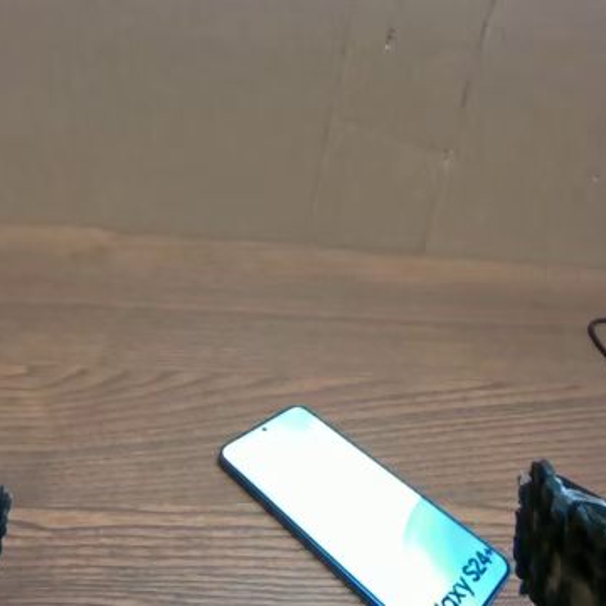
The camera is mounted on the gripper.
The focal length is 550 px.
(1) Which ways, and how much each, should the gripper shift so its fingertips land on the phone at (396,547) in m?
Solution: right: 0.069 m, down: 0.168 m, forward: 0.129 m
